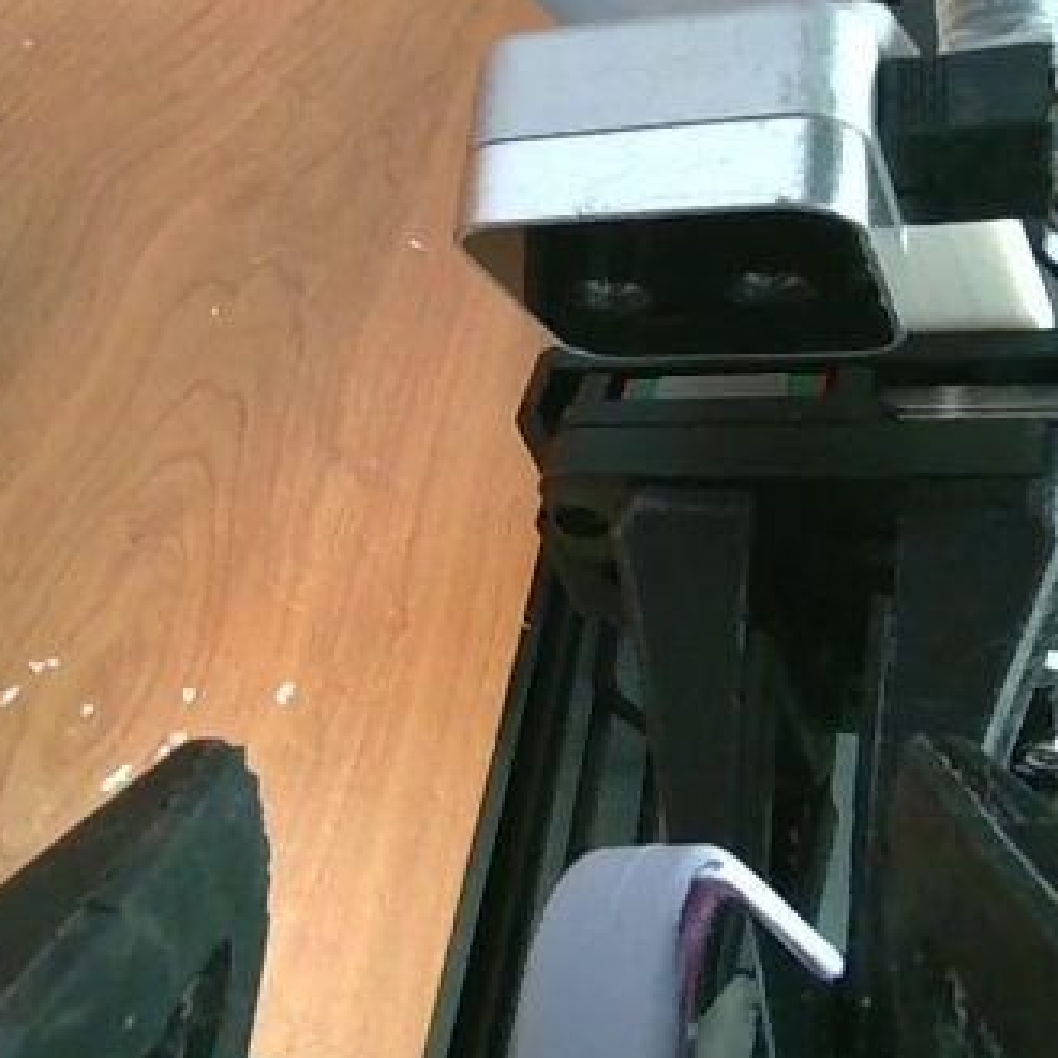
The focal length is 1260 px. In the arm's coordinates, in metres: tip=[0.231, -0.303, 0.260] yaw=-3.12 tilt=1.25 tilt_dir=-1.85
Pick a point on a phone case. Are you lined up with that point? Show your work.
Phone case: pixel (619, 966)
Spot straight below the gripper: (534, 834)
Error right in the image ≈ 0.004 m
Error up in the image ≈ -0.010 m
Image right, in the arm's axes = (cos(yaw), sin(yaw)) = (cos(-3.12), sin(-3.12)) = (-1.000, -0.022)
Image up, in the arm's axes = (-sin(yaw), cos(yaw)) = (0.022, -1.000)
Move = error right · image right + error up · image up = 0.004 · (-1.000, -0.022) + (-0.010) · (0.022, -1.000) = (-0.004, 0.010) m
Target = tip + move = (0.231, -0.303) + (-0.004, 0.010) = (0.227, -0.293) m
Distance to move = √((-0.004)² + 0.010²) = 0.011 m
Lined up (within 0.02 m)? 0.011 < 0.02, so yes
